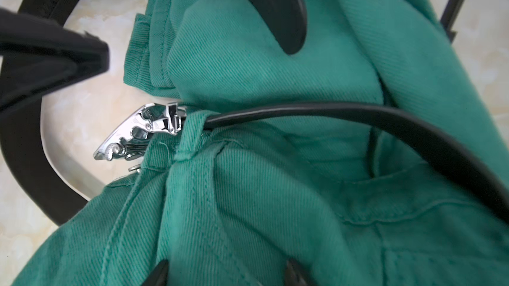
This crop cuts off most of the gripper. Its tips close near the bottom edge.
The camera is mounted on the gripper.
Operator: Give the two-axis move, ignoring depth, that centers the gripper on the silver buckle.
a: right 0.046 meters, up 0.055 meters
b: left 0.046 meters, up 0.055 meters
c: left 0.046 meters, down 0.055 meters
d: right 0.046 meters, down 0.055 meters
Robot: b
Operator: Looking down the gripper's axis, how far ahead of the tips is the silver buckle?
a: 0.059 meters
b: 0.242 meters
c: 0.120 meters
Robot: a
